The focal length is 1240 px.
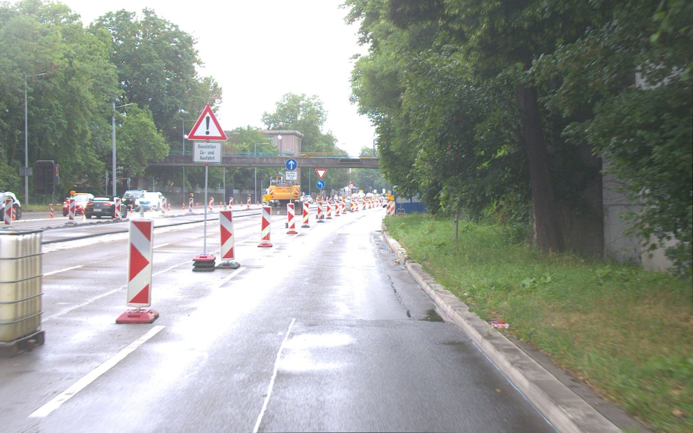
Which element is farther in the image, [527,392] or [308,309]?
[308,309]

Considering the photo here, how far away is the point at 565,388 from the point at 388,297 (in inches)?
382

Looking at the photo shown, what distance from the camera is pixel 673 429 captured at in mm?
7459

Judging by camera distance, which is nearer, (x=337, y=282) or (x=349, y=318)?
(x=349, y=318)

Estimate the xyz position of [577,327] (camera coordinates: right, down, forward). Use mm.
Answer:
(2307, 1133, 12222)

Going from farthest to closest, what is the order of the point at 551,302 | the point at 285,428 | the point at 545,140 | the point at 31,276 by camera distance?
1. the point at 545,140
2. the point at 551,302
3. the point at 31,276
4. the point at 285,428

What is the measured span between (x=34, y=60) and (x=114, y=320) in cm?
6521

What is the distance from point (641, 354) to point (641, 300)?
194 inches

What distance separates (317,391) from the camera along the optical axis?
9831mm

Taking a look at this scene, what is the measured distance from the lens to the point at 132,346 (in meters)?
12.8

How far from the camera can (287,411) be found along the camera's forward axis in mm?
8964

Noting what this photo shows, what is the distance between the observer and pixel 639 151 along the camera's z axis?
1212 cm

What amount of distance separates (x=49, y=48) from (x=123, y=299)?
63.5 meters

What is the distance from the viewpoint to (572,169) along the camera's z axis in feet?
82.6

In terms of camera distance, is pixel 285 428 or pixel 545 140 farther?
pixel 545 140

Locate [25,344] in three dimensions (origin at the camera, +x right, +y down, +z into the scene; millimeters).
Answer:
(-3037, 1250, 11763)

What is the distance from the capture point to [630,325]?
12.0m

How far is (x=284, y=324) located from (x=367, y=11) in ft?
158

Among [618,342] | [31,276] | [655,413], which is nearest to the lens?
[655,413]

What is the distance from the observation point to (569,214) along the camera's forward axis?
25.4 meters

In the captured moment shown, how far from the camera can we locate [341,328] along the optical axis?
47.8 ft

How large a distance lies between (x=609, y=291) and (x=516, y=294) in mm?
1195

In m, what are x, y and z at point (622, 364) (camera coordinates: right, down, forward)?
(2.10, 1.15, 9.33)
